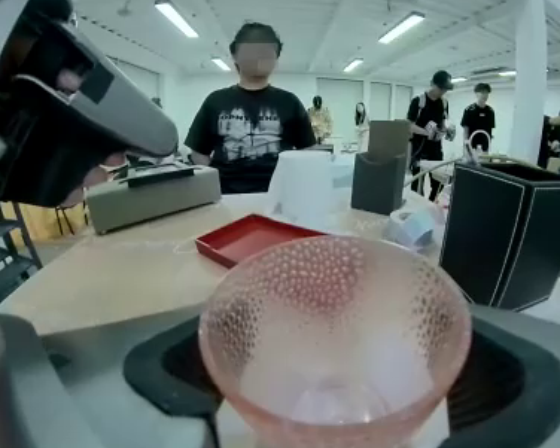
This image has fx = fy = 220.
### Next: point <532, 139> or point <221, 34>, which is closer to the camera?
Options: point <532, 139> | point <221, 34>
point <532, 139>

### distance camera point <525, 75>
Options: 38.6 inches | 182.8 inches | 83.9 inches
38.6 inches

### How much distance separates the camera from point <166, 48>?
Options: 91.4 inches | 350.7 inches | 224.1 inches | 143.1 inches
143.1 inches

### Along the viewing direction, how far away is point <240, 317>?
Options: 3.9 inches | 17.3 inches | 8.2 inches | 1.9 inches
3.9 inches

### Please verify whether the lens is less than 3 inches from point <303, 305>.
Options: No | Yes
No

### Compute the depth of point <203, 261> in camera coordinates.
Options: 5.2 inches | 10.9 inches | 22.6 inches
10.9 inches

